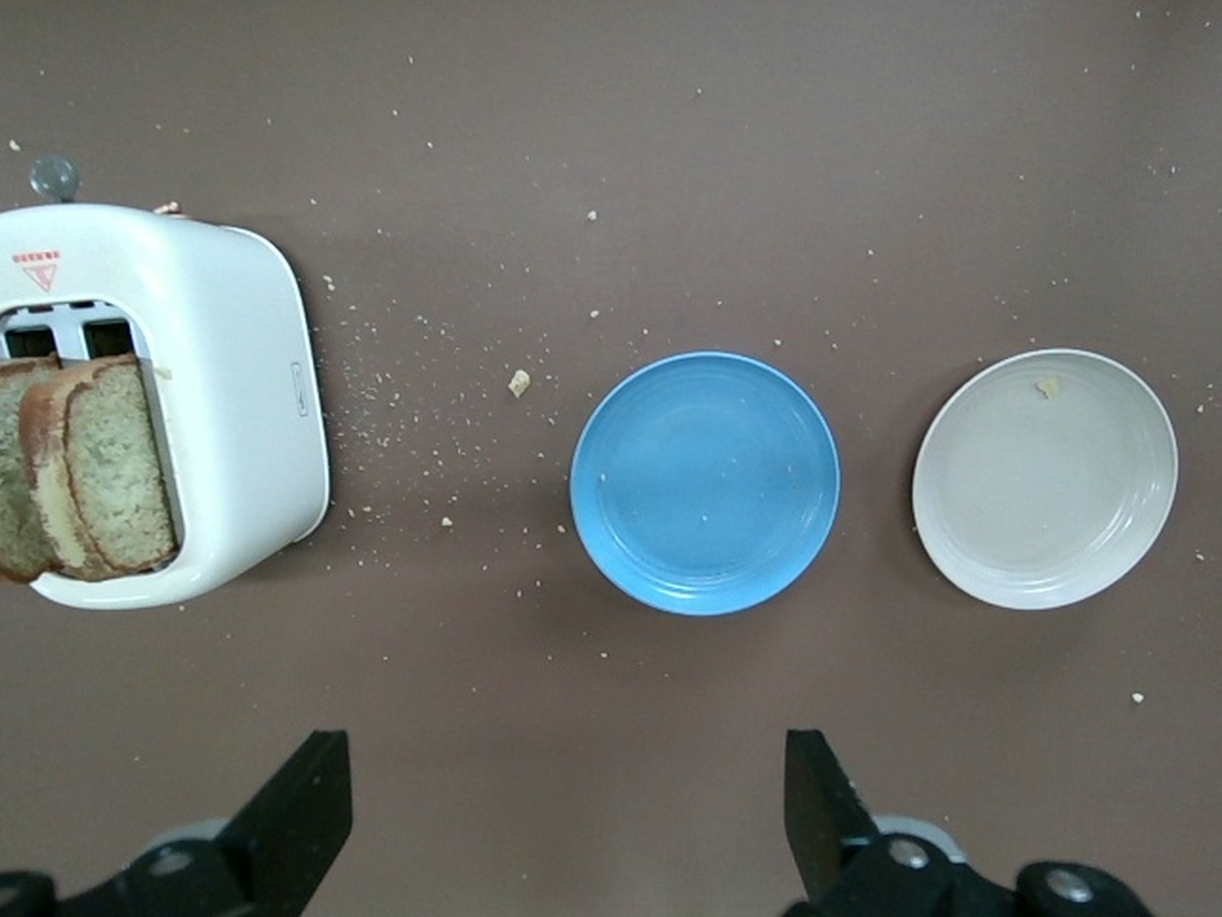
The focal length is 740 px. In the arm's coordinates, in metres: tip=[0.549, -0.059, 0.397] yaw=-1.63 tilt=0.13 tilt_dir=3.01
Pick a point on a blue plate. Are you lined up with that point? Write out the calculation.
Blue plate: at (707, 469)
Spot straight below the gripper: (608, 437)
Error right in the image ≈ 0.074 m
Error up in the image ≈ -0.026 m
Image right, in the arm's axes = (cos(yaw), sin(yaw)) = (cos(-1.63), sin(-1.63)) = (-0.059, -0.998)
Image up, in the arm's axes = (-sin(yaw), cos(yaw)) = (0.998, -0.059)
Move = error right · image right + error up · image up = 0.074 · (-0.059, -0.998) + (-0.026) · (0.998, -0.059) = (-0.030, -0.072) m
Goal = tip + move = (0.549, -0.059) + (-0.030, -0.072) = (0.519, -0.131) m
Length of the move = √((-0.030)² + (-0.072)²) = 0.078 m
Lined up (within 0.02 m)? 0.078 ≥ 0.02, so no
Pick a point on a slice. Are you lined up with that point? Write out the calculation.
Slice: at (86, 428)
Spot straight below the gripper: (608, 437)
Error right in the image ≈ -0.241 m
Error up in the image ≈ 0.043 m
Image right, in the arm's axes = (cos(yaw), sin(yaw)) = (cos(-1.63), sin(-1.63)) = (-0.059, -0.998)
Image up, in the arm's axes = (-sin(yaw), cos(yaw)) = (0.998, -0.059)
Move = error right · image right + error up · image up = -0.241 · (-0.059, -0.998) + 0.043 · (0.998, -0.059) = (0.057, 0.238) m
Goal = tip + move = (0.549, -0.059) + (0.057, 0.238) = (0.606, 0.179) m
Length of the move = √(0.057² + 0.238²) = 0.245 m
Lined up (within 0.02 m)? 0.245 ≥ 0.02, so no
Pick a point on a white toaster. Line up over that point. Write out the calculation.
White toaster: at (100, 277)
Spot straight below the gripper: (608, 437)
Error right in the image ≈ -0.258 m
Error up in the image ≈ 0.114 m
Image right, in the arm's axes = (cos(yaw), sin(yaw)) = (cos(-1.63), sin(-1.63)) = (-0.059, -0.998)
Image up, in the arm's axes = (-sin(yaw), cos(yaw)) = (0.998, -0.059)
Move = error right · image right + error up · image up = -0.258 · (-0.059, -0.998) + 0.114 · (0.998, -0.059) = (0.129, 0.251) m
Goal = tip + move = (0.549, -0.059) + (0.129, 0.251) = (0.678, 0.192) m
Length of the move = √(0.129² + 0.251²) = 0.282 m
Lined up before the move (within 0.02 m)? 0.282 ≥ 0.02, so no
